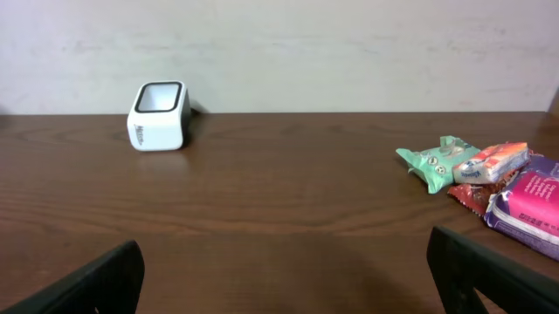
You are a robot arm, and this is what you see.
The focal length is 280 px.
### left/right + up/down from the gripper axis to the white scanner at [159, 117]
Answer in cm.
18.8 cm left / 5.8 cm down

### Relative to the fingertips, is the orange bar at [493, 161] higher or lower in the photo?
Higher

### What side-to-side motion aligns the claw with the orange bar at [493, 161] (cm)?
25.6 cm right

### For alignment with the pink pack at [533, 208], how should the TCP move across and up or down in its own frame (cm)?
25.6 cm right / 9.4 cm down

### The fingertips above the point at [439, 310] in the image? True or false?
True

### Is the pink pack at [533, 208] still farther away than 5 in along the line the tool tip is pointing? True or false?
True

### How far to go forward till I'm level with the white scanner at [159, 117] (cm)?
35.7 cm

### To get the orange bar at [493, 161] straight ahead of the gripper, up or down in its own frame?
Down

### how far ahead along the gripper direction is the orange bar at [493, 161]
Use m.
0.230 m

